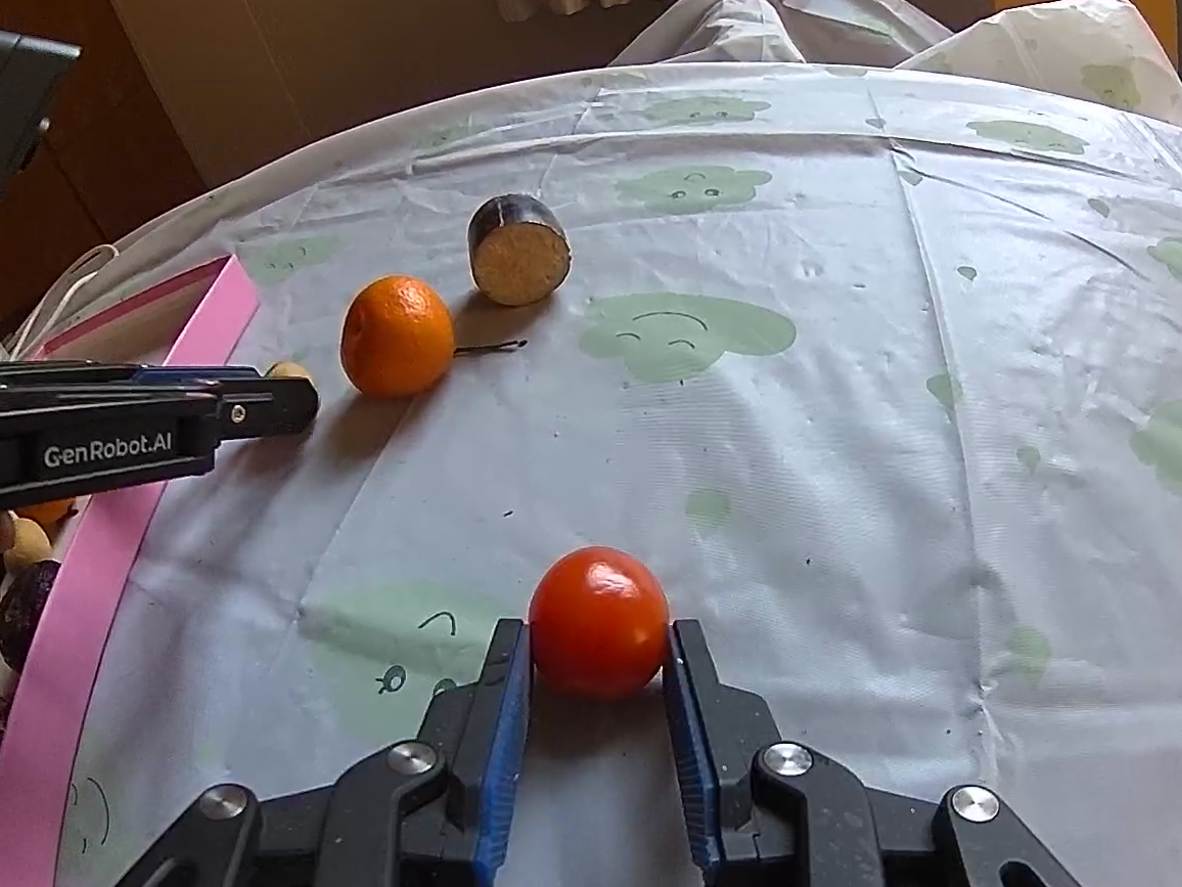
In the photo, is the red tomato at (596, 607) right or left of the pink tray at (203, 306)? -> right
When the pink tray at (203, 306) is moved to the red tomato at (596, 607), is the motion up or down in the image? -> down
So to get the pink tray at (203, 306) to the red tomato at (596, 607), are we moving it closer to the camera or farther from the camera? -> closer
Is the red tomato at (596, 607) too wide to fit between gripper fingers that open to 4 cm? -> no
